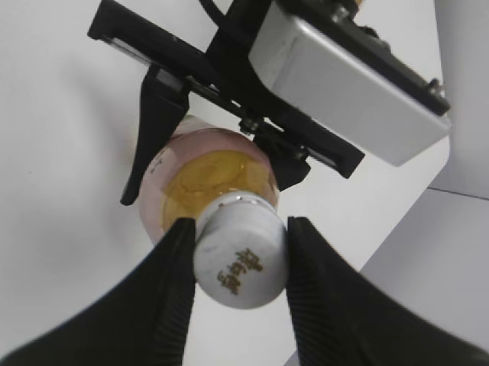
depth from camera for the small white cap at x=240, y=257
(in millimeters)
102 mm

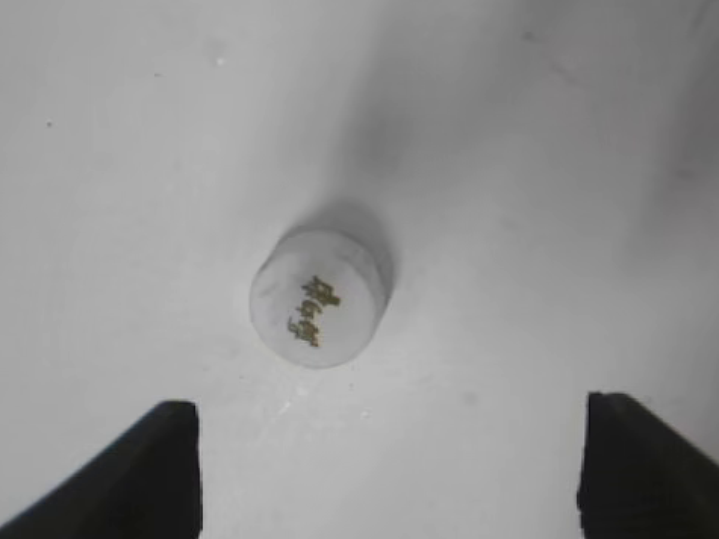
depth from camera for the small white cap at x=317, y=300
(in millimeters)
162 mm

